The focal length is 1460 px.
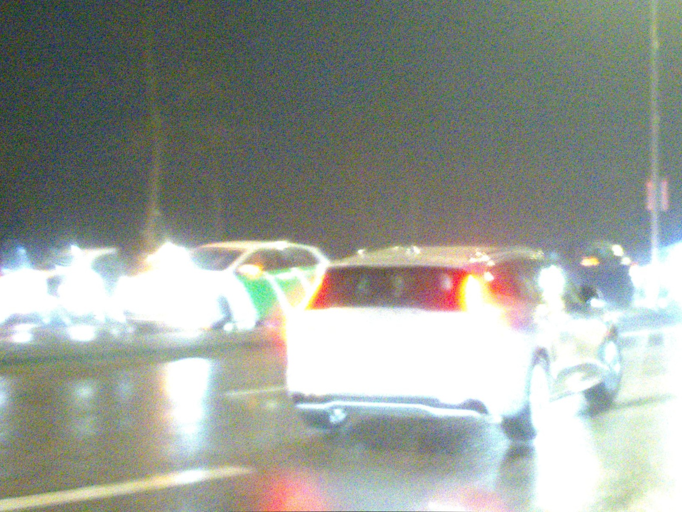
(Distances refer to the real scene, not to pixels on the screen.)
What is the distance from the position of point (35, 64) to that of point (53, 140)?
100 inches

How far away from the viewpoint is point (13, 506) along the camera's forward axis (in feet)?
26.9

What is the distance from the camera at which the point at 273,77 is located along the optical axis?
5257 centimetres

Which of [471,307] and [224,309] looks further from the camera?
[224,309]

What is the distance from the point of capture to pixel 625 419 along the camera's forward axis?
12.6 m

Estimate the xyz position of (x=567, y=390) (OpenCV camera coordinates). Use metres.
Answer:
(1.75, 1.03, 11.26)

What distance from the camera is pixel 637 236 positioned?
75.0 m

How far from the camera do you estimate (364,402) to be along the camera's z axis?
388 inches

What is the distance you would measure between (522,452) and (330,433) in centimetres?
151

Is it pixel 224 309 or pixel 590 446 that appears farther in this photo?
pixel 224 309

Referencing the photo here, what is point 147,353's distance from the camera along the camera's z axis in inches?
698

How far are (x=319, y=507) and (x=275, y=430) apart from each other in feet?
6.78

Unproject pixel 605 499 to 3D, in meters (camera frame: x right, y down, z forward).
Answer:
(1.56, 1.43, 8.64)

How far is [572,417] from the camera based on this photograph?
12.4 meters

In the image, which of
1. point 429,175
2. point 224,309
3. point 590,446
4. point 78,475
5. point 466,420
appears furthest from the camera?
point 429,175

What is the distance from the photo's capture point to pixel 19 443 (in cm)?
1062

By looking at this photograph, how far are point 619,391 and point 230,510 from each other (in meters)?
5.96

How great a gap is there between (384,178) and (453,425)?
52305 mm

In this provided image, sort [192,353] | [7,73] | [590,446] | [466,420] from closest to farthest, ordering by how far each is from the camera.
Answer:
[466,420] → [590,446] → [192,353] → [7,73]

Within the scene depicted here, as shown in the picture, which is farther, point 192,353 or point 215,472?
point 192,353

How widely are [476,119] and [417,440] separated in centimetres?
4891

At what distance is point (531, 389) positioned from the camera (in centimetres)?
1028

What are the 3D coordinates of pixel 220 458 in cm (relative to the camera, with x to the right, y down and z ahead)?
(-82, 137, 998)
